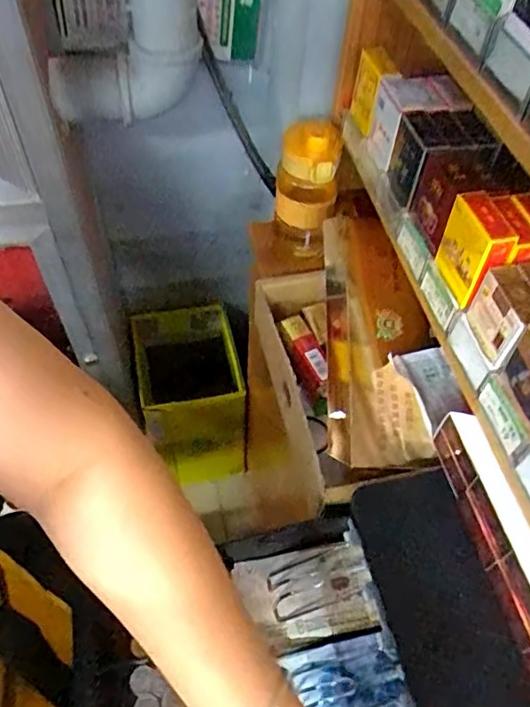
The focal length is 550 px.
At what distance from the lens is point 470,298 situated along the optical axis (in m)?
0.428

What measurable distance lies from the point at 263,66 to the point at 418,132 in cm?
46.2

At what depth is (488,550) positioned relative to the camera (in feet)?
1.335

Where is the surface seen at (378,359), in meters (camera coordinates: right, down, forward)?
(0.125, 0.006, 0.607)

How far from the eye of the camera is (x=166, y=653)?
1.044 ft

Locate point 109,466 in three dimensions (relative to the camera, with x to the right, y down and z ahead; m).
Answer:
(-0.088, 0.064, 0.313)

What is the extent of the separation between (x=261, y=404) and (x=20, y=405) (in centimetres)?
83.7

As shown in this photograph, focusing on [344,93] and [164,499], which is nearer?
[164,499]

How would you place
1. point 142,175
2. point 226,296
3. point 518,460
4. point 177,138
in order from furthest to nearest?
point 226,296 → point 142,175 → point 177,138 → point 518,460

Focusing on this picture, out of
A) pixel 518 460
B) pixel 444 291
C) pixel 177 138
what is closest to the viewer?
pixel 518 460

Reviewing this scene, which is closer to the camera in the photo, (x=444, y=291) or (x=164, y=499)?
(x=164, y=499)

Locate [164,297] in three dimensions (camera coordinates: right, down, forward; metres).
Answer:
(-0.223, -0.125, 1.220)

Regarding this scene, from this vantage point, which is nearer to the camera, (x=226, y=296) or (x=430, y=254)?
(x=430, y=254)

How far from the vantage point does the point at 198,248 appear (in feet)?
3.604

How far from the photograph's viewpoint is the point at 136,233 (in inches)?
41.97

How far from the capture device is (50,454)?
0.297 meters

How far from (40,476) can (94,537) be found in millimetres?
48

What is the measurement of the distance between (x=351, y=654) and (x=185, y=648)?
17.8 cm

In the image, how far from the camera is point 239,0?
739mm

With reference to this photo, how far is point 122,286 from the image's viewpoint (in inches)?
47.07

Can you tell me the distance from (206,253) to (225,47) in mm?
402

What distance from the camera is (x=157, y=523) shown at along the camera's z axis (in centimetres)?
31.8

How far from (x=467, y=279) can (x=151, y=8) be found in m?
0.474
